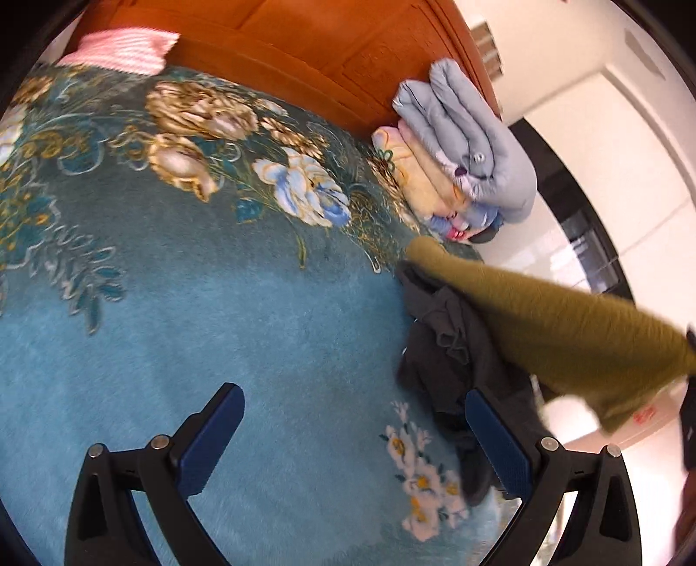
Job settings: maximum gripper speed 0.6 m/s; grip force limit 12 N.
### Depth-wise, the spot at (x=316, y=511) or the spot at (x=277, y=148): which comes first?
the spot at (x=316, y=511)

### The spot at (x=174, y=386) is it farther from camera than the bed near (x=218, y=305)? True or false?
false

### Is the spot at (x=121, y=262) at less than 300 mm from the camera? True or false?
true

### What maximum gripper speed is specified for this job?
The specified maximum gripper speed is 0.6 m/s.

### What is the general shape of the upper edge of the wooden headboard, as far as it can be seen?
Gently curved

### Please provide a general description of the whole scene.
The photo looks across a bed with a blue, floral-patterned cover and a reddish-brown wooden headboard. Folded bedding is stacked near the headboard, and a dark garment and an olive-coloured cloth lie along the right side. Two black gripper fingers with dark blue pads extend into the view from the bottom.

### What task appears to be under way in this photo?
The gripper appears to be handling or tidying clothes on a bed.

